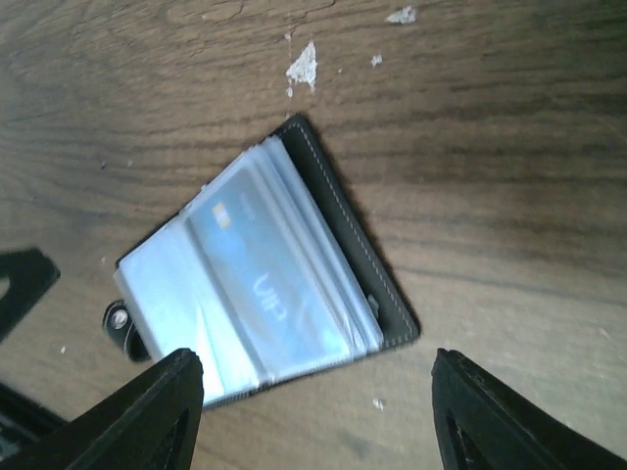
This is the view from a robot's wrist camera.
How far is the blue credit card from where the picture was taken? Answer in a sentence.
The blue credit card sits about 168 mm away.
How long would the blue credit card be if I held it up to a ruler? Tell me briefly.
Looks like 89 mm.
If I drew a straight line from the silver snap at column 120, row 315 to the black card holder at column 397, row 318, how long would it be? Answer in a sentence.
I get 171 mm.
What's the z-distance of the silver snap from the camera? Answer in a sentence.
It's about 232 mm away.
